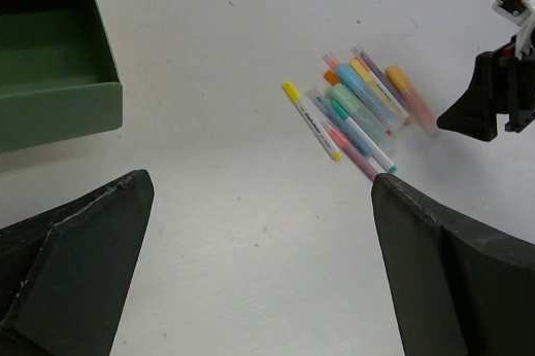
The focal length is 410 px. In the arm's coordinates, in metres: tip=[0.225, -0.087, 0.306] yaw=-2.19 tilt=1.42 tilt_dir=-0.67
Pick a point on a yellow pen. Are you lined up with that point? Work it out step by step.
Yellow pen: at (295, 96)
Where the gripper would land, going straight down: (178, 298)
Offset right in the picture ≈ 0.119 m
Offset up in the picture ≈ 0.254 m
Picture right, in the arm's axes = (cos(yaw), sin(yaw)) = (cos(-2.19), sin(-2.19)) = (-0.580, -0.814)
Picture up, in the arm's axes = (-sin(yaw), cos(yaw)) = (0.814, -0.580)
Move = offset right · picture right + offset up · picture up = 0.119 · (-0.580, -0.814) + 0.254 · (0.814, -0.580) = (0.138, -0.244) m
Target = tip + move = (0.225, -0.087) + (0.138, -0.244) = (0.363, -0.331) m
Length of the move = √(0.138² + (-0.244)²) = 0.280 m
Lined up (within 0.02 m)? 0.280 ≥ 0.02, so no
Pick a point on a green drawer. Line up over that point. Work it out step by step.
Green drawer: at (36, 80)
Where the gripper would land, going straight down: (178, 298)
Offset right in the picture ≈ -0.132 m
Offset up in the picture ≈ 0.122 m
Picture right, in the arm's axes = (cos(yaw), sin(yaw)) = (cos(-2.19), sin(-2.19)) = (-0.580, -0.814)
Picture up, in the arm's axes = (-sin(yaw), cos(yaw)) = (0.814, -0.580)
Move = offset right · picture right + offset up · picture up = -0.132 · (-0.580, -0.814) + 0.122 · (0.814, -0.580) = (0.176, 0.037) m
Target = tip + move = (0.225, -0.087) + (0.176, 0.037) = (0.401, -0.050) m
Length of the move = √(0.176² + 0.037²) = 0.180 m
Lined up before moving (within 0.02 m)? 0.180 ≥ 0.02, so no
